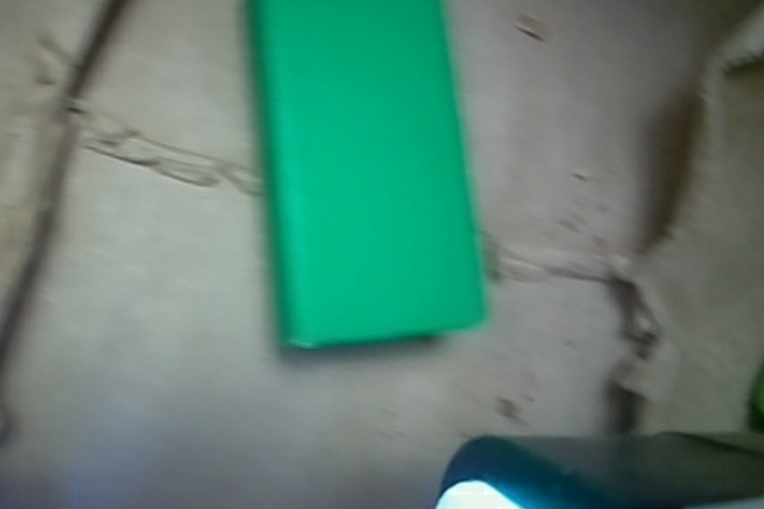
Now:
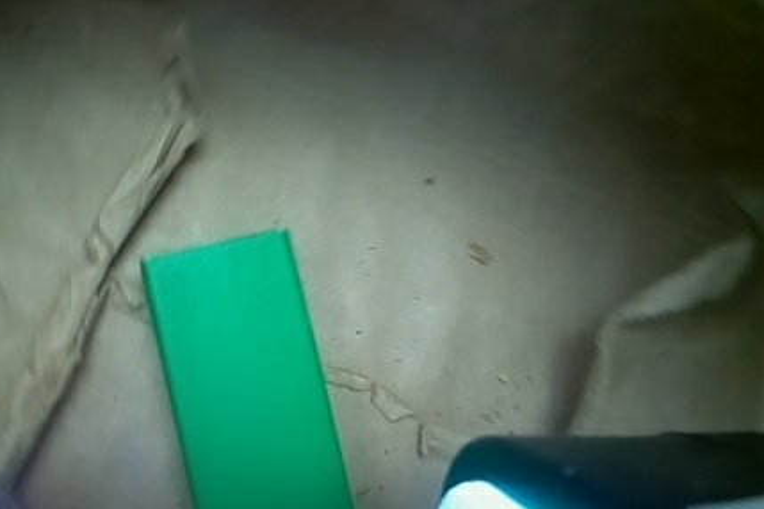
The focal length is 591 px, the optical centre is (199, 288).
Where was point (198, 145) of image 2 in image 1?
out of view
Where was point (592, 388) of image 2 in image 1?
[698, 162]
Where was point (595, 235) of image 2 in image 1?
out of view
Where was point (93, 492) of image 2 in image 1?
[94, 380]
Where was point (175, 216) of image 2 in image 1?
[147, 22]
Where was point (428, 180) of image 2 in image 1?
out of view
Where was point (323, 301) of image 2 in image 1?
hidden
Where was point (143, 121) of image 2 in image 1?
out of view
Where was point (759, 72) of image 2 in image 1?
out of view
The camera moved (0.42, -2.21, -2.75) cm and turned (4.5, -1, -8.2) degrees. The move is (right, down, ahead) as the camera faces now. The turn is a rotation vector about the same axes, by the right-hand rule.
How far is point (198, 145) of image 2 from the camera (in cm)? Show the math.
Match in image 1: out of view, so can't triangulate
Estimated depth ~ 13.3 cm
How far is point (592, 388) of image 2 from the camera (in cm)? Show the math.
Match in image 1: (698, 162)
Lens distortion: too large to triangulate
Estimated depth ~ 11.6 cm
